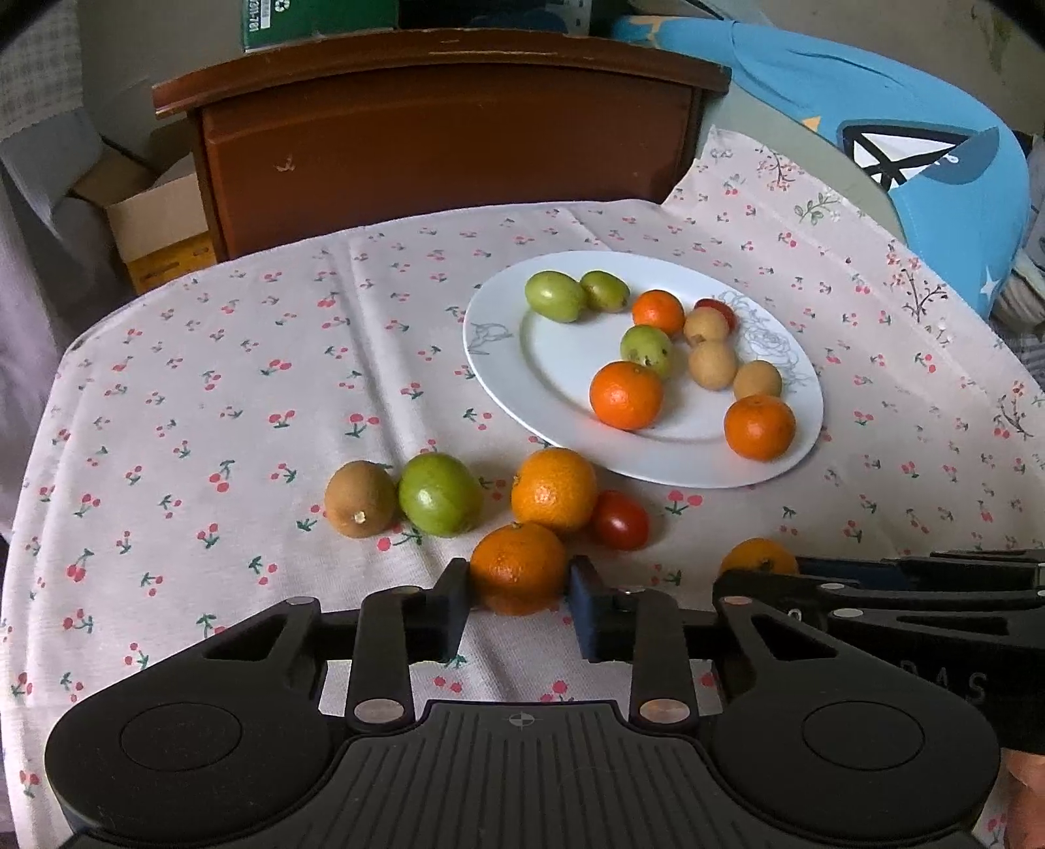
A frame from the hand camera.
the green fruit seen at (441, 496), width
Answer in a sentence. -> That'd be about 3.0cm.
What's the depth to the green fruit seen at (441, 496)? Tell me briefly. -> About 16.6cm.
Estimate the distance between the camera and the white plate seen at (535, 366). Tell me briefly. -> Maybe 24.2cm.
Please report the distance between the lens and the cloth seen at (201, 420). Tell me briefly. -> Depth: 21.1cm.
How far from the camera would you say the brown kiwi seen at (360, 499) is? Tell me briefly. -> Depth: 16.3cm.
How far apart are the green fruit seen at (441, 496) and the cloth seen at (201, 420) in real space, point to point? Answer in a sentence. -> That's roughly 14.8cm.
